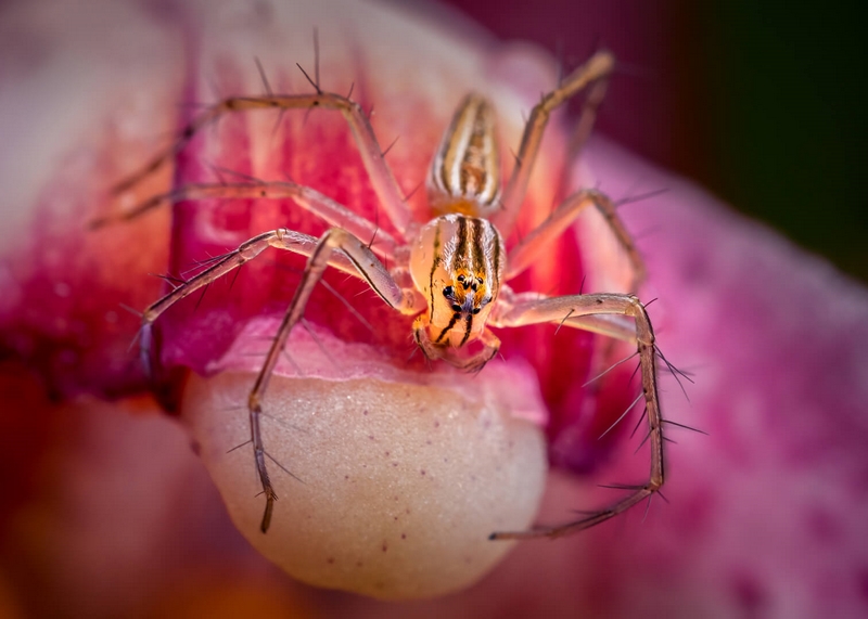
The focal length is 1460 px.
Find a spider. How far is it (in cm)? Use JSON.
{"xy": [435, 250], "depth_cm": 3.3}
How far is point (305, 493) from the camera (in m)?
0.027
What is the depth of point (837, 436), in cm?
3.3
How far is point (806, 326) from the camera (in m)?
0.034
